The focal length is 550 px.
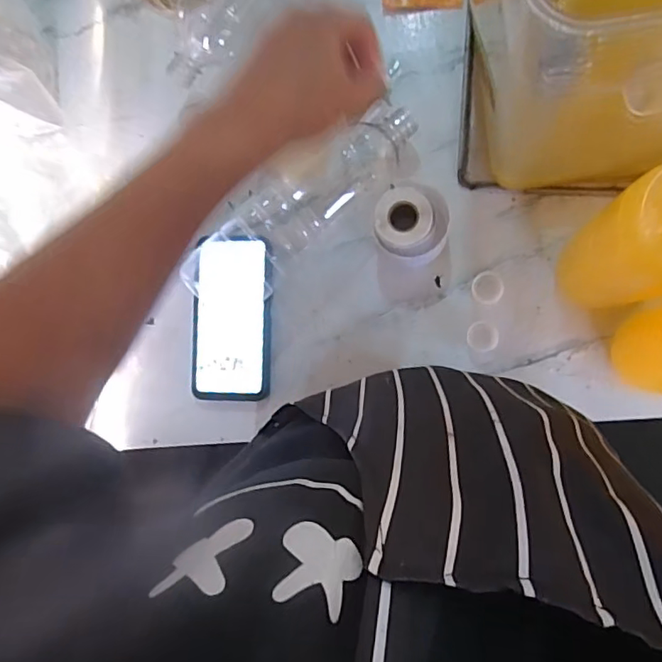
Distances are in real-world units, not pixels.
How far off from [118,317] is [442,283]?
33.0cm

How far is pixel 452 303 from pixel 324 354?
138 millimetres

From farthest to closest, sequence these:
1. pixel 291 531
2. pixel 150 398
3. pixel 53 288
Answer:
pixel 150 398 → pixel 53 288 → pixel 291 531

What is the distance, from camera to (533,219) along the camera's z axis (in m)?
0.526

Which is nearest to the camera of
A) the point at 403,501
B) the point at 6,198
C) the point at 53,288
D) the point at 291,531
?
the point at 291,531

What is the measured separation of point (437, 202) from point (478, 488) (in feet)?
1.109

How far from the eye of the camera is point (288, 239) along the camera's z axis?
1.754ft

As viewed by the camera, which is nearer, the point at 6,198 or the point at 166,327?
the point at 6,198

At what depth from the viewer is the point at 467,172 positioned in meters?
0.536

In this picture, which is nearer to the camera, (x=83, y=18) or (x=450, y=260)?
(x=450, y=260)

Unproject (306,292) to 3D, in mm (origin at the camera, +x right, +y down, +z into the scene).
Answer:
(-24, -39, 552)

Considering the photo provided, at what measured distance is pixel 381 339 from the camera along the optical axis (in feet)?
1.811

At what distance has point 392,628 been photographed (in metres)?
0.156

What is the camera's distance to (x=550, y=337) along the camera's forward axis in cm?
51.4

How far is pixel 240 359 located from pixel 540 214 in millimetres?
332

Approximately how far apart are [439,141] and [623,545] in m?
0.446

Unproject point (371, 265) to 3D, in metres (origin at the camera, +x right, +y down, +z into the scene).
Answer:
(0.042, -0.067, 0.553)

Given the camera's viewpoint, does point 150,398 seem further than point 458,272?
Yes

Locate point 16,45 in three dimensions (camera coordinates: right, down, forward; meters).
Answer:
(-0.327, -0.298, 0.590)

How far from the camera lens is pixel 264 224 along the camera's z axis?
1.716 feet

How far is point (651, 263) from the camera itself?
332mm

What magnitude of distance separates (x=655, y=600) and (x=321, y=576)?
11.2 centimetres

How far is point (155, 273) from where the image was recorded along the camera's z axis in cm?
31.3
